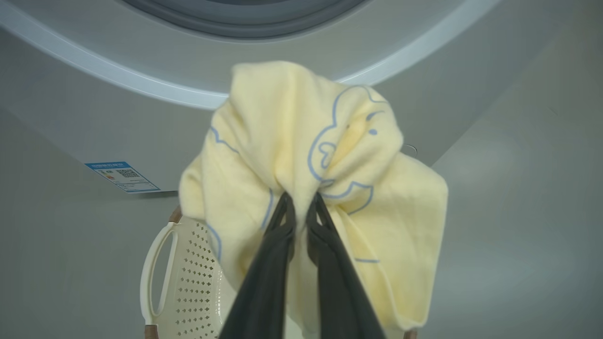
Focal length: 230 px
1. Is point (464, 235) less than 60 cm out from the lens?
yes
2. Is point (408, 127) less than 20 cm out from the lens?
no
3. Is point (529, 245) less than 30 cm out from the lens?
no
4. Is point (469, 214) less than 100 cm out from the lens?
yes
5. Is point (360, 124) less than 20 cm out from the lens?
yes
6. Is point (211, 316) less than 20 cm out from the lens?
no
